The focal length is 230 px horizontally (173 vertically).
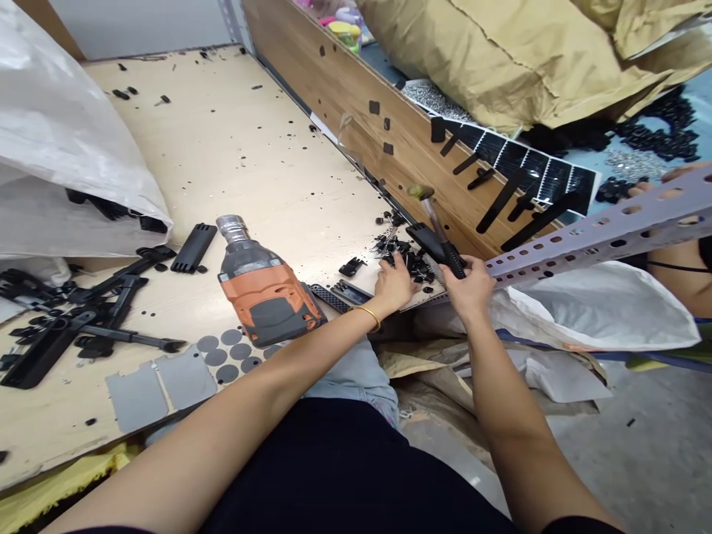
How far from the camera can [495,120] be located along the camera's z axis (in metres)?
0.531

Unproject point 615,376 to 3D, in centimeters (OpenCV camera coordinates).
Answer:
(124.0, 69.3, 111.3)

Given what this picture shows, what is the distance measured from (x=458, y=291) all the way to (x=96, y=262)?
645 mm

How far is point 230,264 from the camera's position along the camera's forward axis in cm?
19.8

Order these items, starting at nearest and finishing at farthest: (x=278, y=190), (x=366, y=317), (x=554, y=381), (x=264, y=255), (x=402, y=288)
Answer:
(x=264, y=255) → (x=366, y=317) → (x=402, y=288) → (x=278, y=190) → (x=554, y=381)

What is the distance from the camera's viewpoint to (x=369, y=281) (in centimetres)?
44.7

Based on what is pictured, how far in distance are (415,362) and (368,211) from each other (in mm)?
452

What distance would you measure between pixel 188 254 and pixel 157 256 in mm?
53

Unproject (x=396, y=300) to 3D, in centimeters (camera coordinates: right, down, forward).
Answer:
(6.0, 6.6, 34.2)

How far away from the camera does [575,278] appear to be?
584 mm

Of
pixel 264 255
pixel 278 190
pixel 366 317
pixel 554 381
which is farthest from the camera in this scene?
pixel 554 381

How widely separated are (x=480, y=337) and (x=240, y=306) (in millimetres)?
304

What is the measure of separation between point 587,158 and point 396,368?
2.786 ft

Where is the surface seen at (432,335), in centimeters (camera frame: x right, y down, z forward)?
(29.0, 34.4, 87.7)

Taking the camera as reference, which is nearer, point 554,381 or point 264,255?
point 264,255

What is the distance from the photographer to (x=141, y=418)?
0.340 metres

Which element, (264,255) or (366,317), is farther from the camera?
(366,317)

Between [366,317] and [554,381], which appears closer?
[366,317]

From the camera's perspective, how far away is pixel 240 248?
0.692 feet

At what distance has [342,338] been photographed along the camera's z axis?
10.96 inches

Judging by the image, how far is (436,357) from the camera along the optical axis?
0.655m

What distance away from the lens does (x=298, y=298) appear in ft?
0.663

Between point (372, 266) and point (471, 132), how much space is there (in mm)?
434
